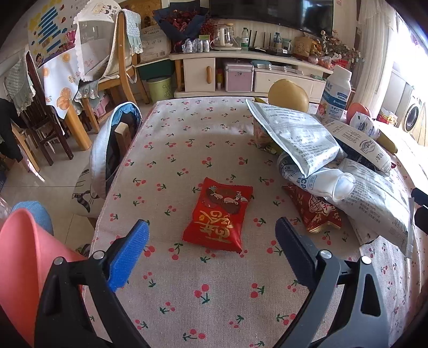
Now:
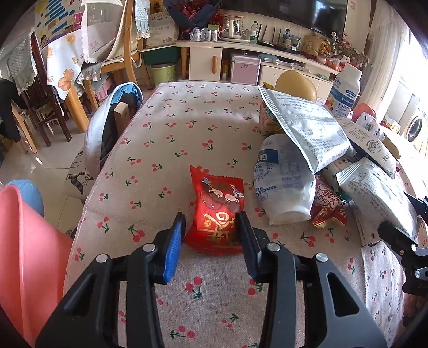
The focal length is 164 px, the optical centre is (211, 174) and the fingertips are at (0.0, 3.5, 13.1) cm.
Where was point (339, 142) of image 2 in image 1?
[329, 146]
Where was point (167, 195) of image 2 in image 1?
[172, 212]
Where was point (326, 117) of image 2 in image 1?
[314, 124]
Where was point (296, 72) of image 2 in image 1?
[287, 80]
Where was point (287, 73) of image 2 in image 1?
[277, 83]
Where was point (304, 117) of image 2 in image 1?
[291, 125]
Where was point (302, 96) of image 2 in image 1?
[291, 106]
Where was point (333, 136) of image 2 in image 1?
[322, 141]
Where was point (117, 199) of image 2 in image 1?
[126, 218]
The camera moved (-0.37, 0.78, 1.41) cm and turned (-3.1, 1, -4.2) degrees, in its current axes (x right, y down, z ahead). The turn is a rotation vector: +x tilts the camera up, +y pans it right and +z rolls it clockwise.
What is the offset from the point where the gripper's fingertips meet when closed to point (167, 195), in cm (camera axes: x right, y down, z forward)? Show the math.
Same point in image 1: (172, 212)
Lens distortion: small
Without the rotation = (172, 212) rotated by (3.1, -1, 4.2) degrees = (167, 200)
Parallax in y = 200 - 195 = 5 px, too small to triangulate
Estimated depth ~ 14.9 cm
Right of the camera = (x - centre x) * depth / focal length = (167 - 211) * 14.9 / 164 = -4.0 cm
Down from the camera = (y - centre y) * depth / focal length = (195 - 174) * 14.9 / 164 = 1.9 cm
From the fingertips = (right, down, depth) - fingertips = (-4.0, 1.9, 14.9) - (0.0, 3.5, 13.1) = (-4.0, -1.6, 1.8) cm
Between the fingers? no
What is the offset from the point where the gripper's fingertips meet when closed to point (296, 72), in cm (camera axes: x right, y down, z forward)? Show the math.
Same point in image 1: (287, 80)
Lens distortion: too large to triangulate
Estimated depth ~ 21.3 cm
Right of the camera ~ 14.7 cm
Down from the camera ~ -17.6 cm
From the fingertips = (right, down, depth) - fingertips = (14.7, -17.6, 21.3) - (0.0, 3.5, 13.1) = (14.7, -21.1, 8.2) cm
Between the fingers? no
